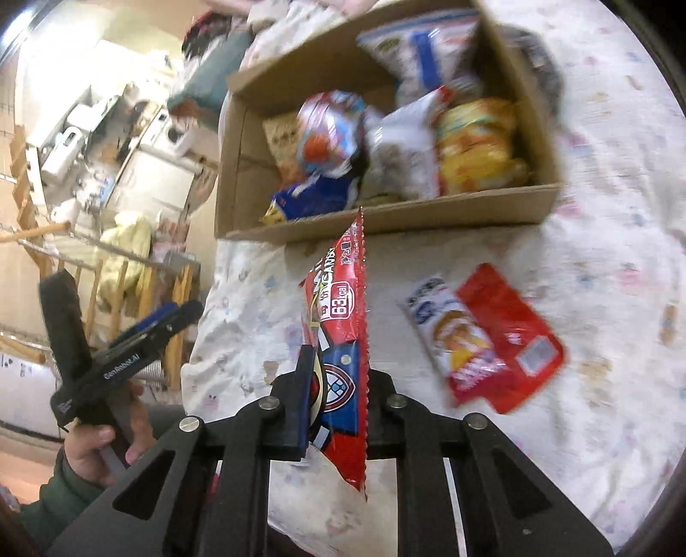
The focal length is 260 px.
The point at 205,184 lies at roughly 2.118 meters from the camera.
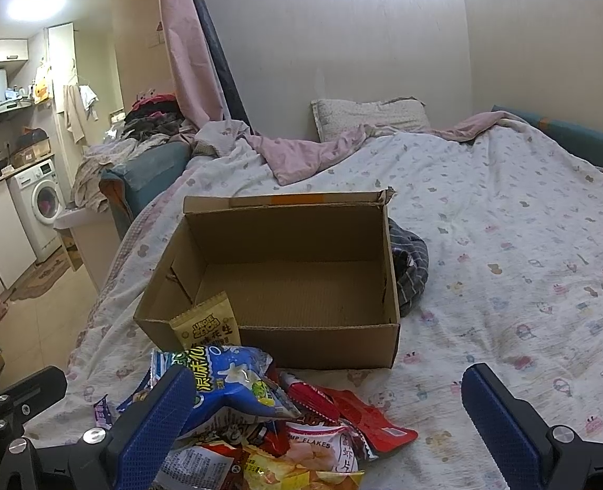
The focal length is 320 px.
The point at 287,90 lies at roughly 1.637 meters from the camera.
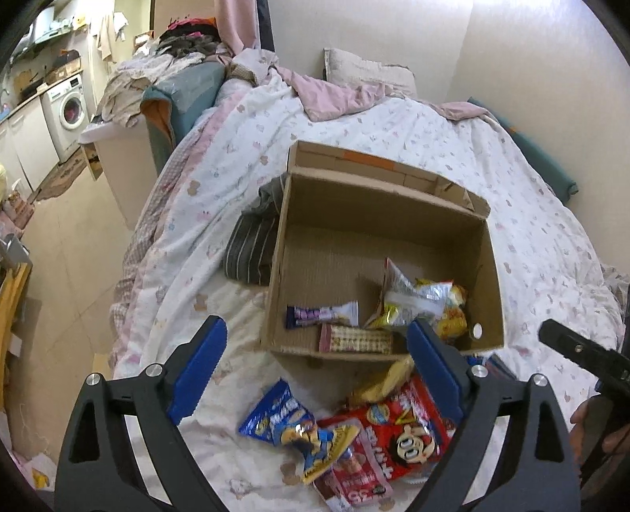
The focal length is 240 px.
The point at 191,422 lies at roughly 0.187 meters from the camera.
